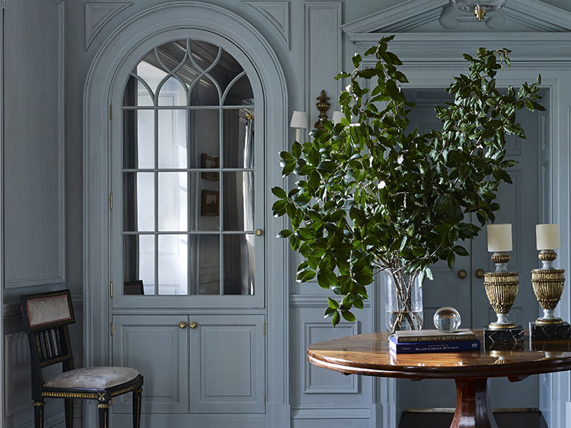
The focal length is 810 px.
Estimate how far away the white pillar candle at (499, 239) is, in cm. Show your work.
Opposite edges: (499, 223), (499, 252)
True span ≈ 11.2 cm
Apparent span = 252 - 223 = 29 px
Depth = focal length × true span / apparent span = 810 × 11.2 / 29 = 312.8 cm
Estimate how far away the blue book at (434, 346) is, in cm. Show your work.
Opposite edges: (388, 345), (480, 346)
True span ≈ 34.3 cm
Apparent span = √((480 - 388)² + (346 - 345)²) = 92 px
Depth = focal length × true span / apparent span = 810 × 34.3 / 92 = 302.0 cm
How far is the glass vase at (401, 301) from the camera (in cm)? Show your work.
Opposite edges: (402, 271), (404, 329)
True span ≈ 22.5 cm
Apparent span = √((404 - 402)² + (329 - 271)²) = 58 px
Depth = focal length × true span / apparent span = 810 × 22.5 / 58 = 314.2 cm
